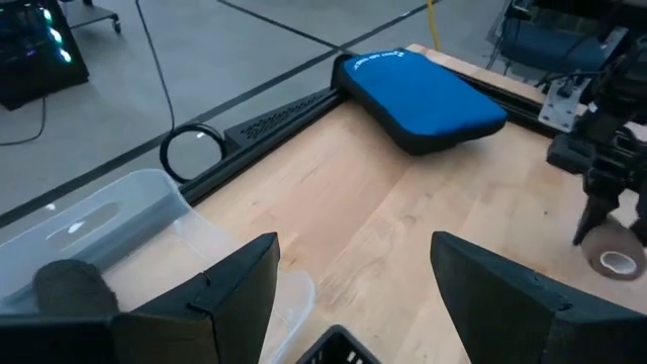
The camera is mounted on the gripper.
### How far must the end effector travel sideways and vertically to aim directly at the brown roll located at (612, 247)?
262 mm to the right, then 106 mm down

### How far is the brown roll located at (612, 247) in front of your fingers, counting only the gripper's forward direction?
175 mm

